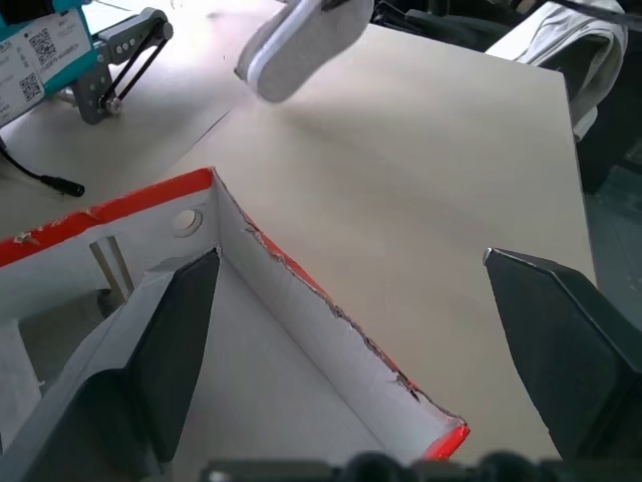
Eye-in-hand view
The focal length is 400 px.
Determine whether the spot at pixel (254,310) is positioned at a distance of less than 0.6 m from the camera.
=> Yes.
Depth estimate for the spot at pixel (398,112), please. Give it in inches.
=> Approximately 17 in.
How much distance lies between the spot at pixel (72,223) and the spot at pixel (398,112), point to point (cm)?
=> Approximately 35 cm.
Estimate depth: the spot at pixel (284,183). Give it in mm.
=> Approximately 339 mm.
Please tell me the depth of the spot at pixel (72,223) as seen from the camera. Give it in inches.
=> Approximately 8 in.
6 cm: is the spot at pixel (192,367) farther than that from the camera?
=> Yes.
